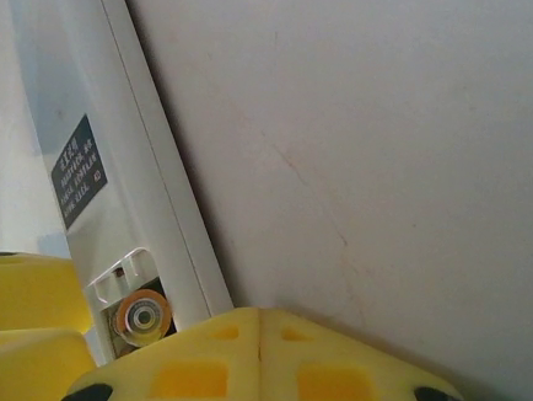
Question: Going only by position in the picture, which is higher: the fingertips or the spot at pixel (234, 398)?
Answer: The fingertips

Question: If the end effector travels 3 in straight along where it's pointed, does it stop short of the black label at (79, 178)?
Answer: No

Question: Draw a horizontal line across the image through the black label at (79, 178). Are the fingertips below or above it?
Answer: Below

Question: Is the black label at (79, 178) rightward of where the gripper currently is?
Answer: No

